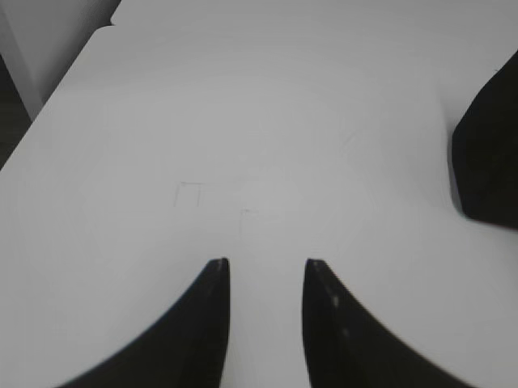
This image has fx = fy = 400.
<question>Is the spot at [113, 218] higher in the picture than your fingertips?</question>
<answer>Yep</answer>
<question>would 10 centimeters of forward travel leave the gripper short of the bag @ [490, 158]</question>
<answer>Yep</answer>
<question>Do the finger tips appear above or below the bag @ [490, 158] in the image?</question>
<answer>Below</answer>
